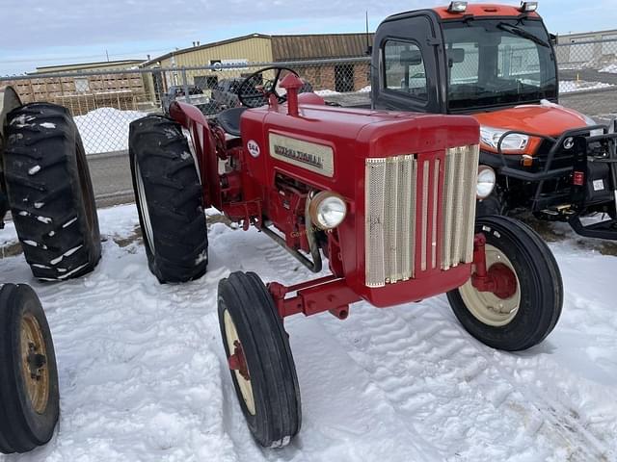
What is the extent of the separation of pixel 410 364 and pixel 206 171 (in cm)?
218

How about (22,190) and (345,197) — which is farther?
(22,190)

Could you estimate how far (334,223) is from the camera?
225 cm

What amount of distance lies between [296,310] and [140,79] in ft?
59.2

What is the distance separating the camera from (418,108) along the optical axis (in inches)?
192

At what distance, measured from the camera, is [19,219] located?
3.68 m

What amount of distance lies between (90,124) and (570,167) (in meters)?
13.2

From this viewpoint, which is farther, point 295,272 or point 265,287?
point 295,272

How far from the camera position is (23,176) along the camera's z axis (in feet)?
11.9

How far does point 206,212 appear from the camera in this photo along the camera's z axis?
629cm

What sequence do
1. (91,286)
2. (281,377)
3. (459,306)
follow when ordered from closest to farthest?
(281,377) → (459,306) → (91,286)

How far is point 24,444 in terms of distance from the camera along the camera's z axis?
2184 millimetres

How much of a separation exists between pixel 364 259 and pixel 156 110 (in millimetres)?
15808

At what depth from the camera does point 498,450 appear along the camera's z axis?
232 cm

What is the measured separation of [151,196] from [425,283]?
6.60 feet

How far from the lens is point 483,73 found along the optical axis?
15.7 feet

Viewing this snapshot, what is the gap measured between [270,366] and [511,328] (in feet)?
4.90

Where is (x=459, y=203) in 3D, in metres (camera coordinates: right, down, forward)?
(0.69, -0.13, 2.42)

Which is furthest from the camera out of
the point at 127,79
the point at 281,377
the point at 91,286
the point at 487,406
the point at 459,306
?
the point at 127,79

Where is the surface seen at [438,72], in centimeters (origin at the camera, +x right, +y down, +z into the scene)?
(112, -137, 460)

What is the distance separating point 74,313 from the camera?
374 centimetres

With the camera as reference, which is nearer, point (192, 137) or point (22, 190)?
point (22, 190)

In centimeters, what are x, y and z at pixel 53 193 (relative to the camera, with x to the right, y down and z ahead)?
(-177, -26, 369)
